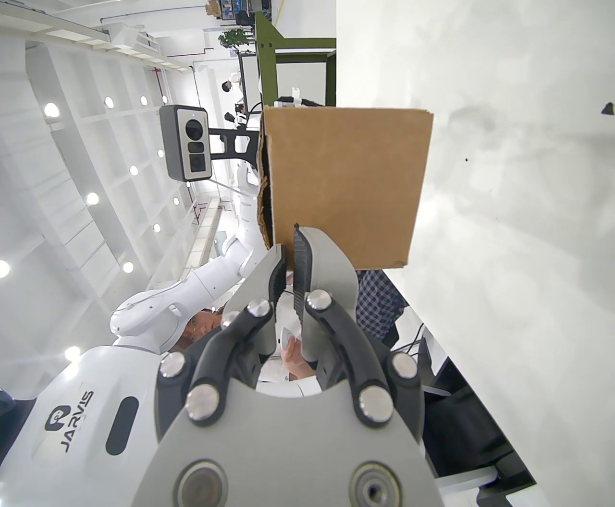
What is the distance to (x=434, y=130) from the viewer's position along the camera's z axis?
26.4cm

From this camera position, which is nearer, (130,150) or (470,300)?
(470,300)

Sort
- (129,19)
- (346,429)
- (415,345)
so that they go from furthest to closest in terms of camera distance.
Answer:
(129,19) → (415,345) → (346,429)

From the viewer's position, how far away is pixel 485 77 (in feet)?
0.619

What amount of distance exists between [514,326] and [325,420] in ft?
0.828

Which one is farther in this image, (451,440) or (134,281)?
(134,281)

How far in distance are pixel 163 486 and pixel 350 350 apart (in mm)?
52

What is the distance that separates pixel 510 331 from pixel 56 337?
4902 mm

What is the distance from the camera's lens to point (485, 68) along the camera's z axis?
0.611 ft

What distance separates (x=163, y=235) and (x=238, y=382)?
6612 mm

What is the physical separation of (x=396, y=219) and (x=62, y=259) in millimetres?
4983

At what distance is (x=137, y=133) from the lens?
5.046 m

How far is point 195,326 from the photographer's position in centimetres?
77.7

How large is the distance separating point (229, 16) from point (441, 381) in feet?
19.462

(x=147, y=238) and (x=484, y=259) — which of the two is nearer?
(x=484, y=259)

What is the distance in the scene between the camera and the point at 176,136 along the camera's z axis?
194mm

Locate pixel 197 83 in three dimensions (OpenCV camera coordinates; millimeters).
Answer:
(-2707, -4253, 5737)

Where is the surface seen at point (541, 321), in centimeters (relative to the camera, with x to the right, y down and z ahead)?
(20.6, 6.5, 17.6)

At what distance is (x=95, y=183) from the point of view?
3.861 metres

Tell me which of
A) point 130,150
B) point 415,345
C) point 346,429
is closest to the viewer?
point 346,429

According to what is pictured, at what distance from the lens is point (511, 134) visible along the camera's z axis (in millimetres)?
178

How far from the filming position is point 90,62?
370.9 cm

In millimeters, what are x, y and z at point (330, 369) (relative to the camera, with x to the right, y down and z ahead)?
(10, 43, 77)
